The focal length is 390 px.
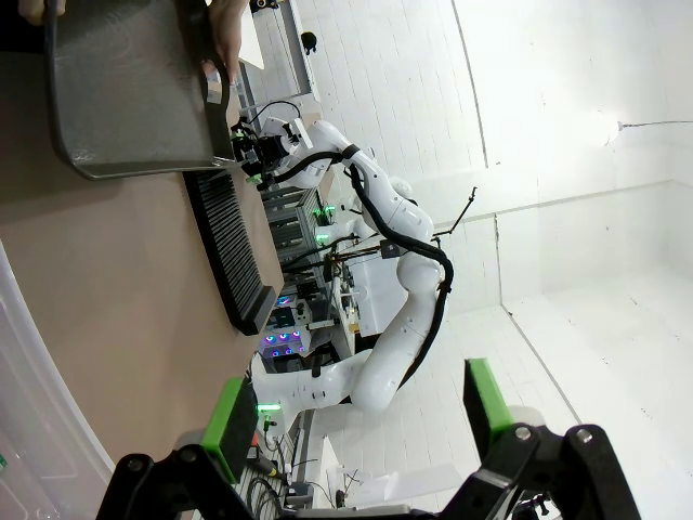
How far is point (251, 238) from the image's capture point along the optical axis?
36.34 inches

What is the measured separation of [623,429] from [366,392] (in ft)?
9.19

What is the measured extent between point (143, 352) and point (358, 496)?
1.12 meters

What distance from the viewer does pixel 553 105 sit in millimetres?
3686

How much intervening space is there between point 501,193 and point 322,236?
8.442 feet

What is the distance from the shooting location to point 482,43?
350.7cm

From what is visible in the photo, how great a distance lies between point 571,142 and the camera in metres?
3.83

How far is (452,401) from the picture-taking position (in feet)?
11.52

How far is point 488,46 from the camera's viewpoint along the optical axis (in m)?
3.51

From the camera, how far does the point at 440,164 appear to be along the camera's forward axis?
4.09 metres

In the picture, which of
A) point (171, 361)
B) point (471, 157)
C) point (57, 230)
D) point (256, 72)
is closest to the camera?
point (57, 230)

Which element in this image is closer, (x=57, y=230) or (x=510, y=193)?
(x=57, y=230)

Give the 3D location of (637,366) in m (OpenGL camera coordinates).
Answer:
(2.767, -0.958, -2.926)

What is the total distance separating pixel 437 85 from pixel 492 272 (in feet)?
7.50

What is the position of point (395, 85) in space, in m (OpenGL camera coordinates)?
(0.514, 1.880, -3.771)

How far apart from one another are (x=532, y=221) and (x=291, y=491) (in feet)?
13.55

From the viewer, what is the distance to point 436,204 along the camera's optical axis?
4263mm

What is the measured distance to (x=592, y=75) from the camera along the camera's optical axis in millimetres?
3471

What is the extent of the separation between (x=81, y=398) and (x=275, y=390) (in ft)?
2.41

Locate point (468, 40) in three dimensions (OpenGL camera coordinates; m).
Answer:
(1.278, 2.358, -3.511)

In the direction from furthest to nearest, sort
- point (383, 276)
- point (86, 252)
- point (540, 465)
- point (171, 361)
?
point (383, 276)
point (171, 361)
point (86, 252)
point (540, 465)

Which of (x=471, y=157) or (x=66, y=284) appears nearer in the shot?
(x=66, y=284)

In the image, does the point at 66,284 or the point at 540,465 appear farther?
the point at 66,284
